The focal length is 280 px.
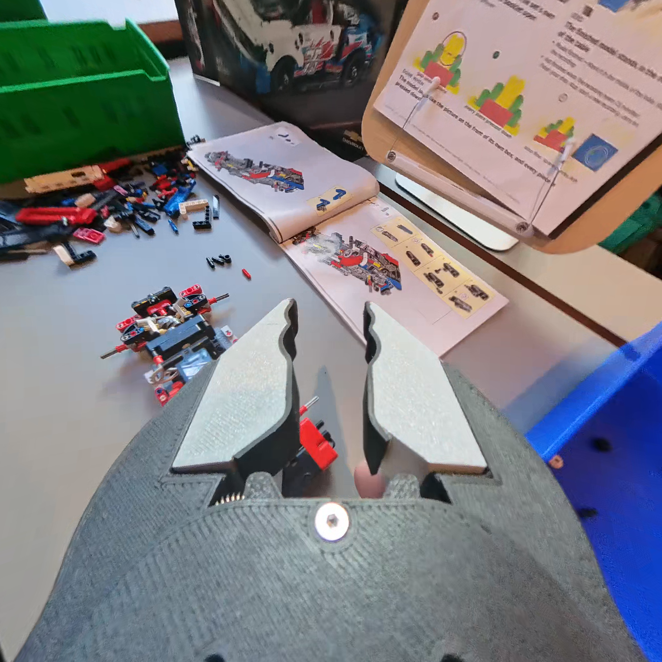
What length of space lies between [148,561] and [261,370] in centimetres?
5.2

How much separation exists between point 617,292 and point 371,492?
1.453 feet

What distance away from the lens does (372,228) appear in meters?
0.406

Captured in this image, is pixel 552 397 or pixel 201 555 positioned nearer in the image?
pixel 201 555

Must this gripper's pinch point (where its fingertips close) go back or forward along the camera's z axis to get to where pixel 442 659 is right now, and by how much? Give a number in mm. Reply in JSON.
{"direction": "back", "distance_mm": 116}

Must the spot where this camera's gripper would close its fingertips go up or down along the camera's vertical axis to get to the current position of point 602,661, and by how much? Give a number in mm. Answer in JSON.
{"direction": "down", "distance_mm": 57}

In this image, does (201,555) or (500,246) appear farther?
(500,246)

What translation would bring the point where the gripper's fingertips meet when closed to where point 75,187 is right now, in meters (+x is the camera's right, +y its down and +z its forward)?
(-0.367, -0.192, 0.247)

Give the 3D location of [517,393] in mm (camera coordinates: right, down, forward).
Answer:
(203, 68, 302)

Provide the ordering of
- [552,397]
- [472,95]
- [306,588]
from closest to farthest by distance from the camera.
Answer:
[306,588], [552,397], [472,95]

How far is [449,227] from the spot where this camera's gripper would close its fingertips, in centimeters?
36.5

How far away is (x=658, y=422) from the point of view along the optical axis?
29.5cm

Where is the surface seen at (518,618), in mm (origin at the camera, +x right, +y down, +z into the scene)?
(27, 41, 40)

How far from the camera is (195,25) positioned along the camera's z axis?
20.86 inches

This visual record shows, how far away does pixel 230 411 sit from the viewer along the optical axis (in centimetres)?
7.5

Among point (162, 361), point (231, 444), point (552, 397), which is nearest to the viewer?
point (231, 444)

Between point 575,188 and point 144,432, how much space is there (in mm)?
434

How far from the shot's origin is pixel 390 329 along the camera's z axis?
0.112 metres

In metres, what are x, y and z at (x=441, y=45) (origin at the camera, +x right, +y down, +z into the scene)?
(0.130, -0.336, 0.326)

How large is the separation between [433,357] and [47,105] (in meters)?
0.558

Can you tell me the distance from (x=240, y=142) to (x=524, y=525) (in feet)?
1.971

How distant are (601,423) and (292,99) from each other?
67.8cm

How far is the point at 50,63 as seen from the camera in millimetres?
451

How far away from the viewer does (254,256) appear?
36.8 cm

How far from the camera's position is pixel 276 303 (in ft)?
1.100

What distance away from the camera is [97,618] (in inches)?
1.54

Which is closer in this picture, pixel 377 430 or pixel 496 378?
pixel 377 430
